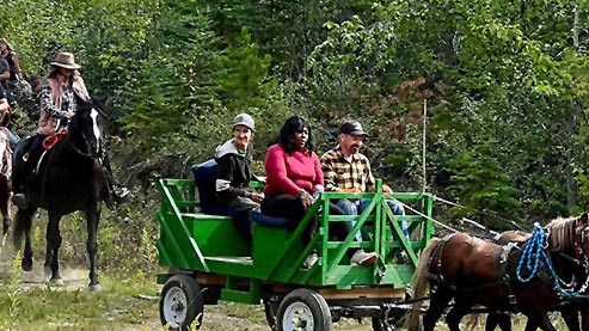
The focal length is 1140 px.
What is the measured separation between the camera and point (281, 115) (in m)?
20.0

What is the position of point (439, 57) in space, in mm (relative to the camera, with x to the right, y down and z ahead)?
(2635, -1959, 20797)

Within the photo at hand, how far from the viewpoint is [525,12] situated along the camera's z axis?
1792 centimetres

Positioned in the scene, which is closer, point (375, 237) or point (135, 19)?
point (375, 237)

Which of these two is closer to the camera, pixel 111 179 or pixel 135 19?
pixel 111 179

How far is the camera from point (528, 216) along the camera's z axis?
1720 centimetres

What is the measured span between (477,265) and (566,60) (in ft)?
22.0

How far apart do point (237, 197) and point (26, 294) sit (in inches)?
137

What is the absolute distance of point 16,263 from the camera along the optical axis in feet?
31.8

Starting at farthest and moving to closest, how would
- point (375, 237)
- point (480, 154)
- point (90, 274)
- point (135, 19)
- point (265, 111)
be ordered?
1. point (135, 19)
2. point (265, 111)
3. point (480, 154)
4. point (90, 274)
5. point (375, 237)

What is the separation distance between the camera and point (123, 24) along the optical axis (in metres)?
28.7

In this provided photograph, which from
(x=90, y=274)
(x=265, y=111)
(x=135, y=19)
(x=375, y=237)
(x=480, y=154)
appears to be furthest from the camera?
(x=135, y=19)

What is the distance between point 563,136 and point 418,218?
6793 mm

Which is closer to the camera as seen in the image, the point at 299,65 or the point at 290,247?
the point at 290,247

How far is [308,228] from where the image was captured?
1045 cm

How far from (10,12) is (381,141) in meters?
8.65

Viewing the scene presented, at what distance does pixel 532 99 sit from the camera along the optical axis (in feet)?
57.7

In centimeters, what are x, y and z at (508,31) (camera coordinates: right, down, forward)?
(317, -198, 1691)

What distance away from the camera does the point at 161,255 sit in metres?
12.0

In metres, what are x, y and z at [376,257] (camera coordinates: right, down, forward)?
(0.76, 0.85, 10.46)

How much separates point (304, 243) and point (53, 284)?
534cm

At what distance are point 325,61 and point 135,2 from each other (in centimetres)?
1259

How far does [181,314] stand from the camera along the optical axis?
11619mm
